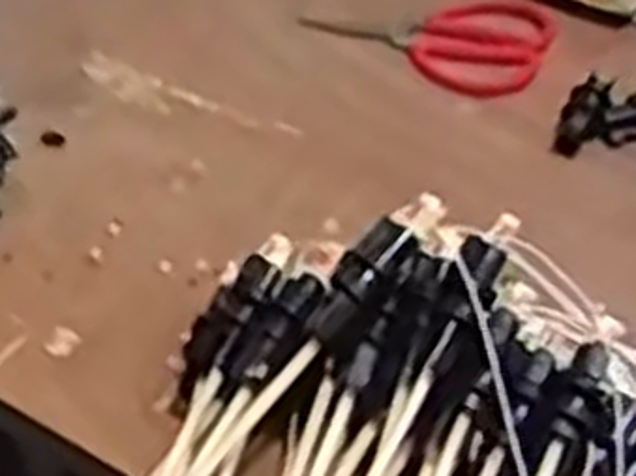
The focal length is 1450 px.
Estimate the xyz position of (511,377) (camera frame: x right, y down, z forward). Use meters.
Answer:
(0.084, 0.061, 0.635)

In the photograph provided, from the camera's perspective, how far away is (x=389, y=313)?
652 millimetres

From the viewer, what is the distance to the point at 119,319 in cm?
77.4

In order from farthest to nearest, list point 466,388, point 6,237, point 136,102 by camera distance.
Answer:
1. point 136,102
2. point 6,237
3. point 466,388

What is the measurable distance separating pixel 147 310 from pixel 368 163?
0.17m

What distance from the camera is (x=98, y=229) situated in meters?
0.82

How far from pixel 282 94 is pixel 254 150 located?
1.87 inches

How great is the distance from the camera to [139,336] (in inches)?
30.18

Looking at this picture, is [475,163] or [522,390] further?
[475,163]

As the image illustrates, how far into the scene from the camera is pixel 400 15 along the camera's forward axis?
93.8cm

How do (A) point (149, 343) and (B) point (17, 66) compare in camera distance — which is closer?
(A) point (149, 343)

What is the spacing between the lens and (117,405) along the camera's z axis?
0.73 m

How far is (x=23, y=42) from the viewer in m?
0.96

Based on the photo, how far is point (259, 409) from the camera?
0.66 meters

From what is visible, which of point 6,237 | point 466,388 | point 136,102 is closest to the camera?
point 466,388

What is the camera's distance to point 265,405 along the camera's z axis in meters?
0.65

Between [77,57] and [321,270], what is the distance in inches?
12.57

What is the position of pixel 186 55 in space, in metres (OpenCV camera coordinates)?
(-0.085, -0.118, 0.931)

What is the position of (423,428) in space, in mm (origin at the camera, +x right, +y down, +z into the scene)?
(46, 84, 648)

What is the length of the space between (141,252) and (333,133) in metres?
0.15

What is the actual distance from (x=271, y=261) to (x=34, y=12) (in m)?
0.36

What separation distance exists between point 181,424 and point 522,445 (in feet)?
0.58

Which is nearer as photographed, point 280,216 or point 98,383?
point 98,383
